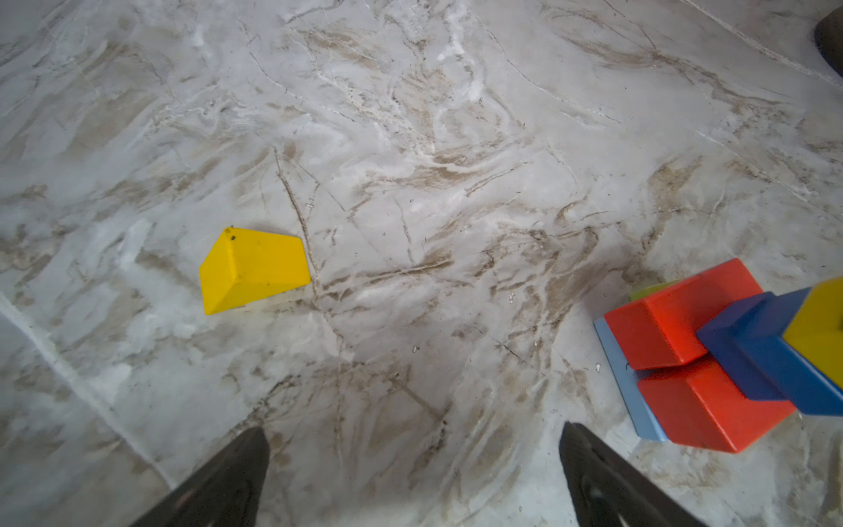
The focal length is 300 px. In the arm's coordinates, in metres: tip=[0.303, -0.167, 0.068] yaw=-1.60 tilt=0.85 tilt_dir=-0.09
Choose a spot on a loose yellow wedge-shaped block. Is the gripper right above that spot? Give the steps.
Loose yellow wedge-shaped block: pixel (255, 269)
Going straight down, the gripper lands at: (404, 433)
Offset right in the image ≈ -0.077 m
Offset up in the image ≈ 0.072 m
Image right, in the arm's axes = (cos(yaw), sin(yaw)) = (cos(-1.60), sin(-1.60)) = (-0.029, -1.000)
Image up, in the arm's axes = (-sin(yaw), cos(yaw)) = (1.000, -0.029)
Move = offset right × image right + offset up × image up = -0.077 × (-0.029, -1.000) + 0.072 × (1.000, -0.029) = (0.074, 0.075) m
New position = tip + move = (0.303, -0.167) + (0.074, 0.075) = (0.377, -0.092) m
Distance to move = √(0.074² + 0.075²) = 0.105 m
Lined up (within 0.02 m)? 0.105 ≥ 0.02, so no
